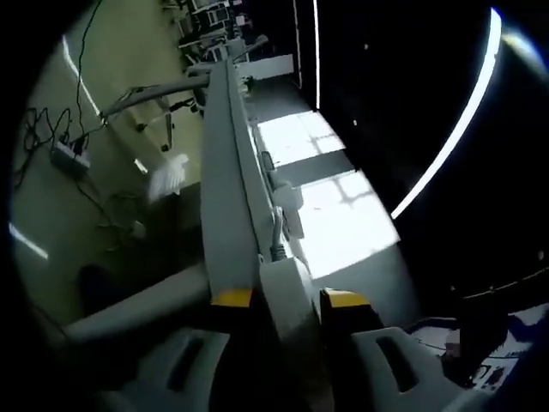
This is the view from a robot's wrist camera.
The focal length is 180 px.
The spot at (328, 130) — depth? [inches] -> 161.4 inches
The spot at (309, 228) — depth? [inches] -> 124.4 inches
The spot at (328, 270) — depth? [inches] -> 112.8 inches
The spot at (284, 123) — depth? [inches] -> 168.0 inches
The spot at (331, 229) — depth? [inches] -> 123.2 inches
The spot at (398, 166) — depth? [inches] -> 100.3 inches
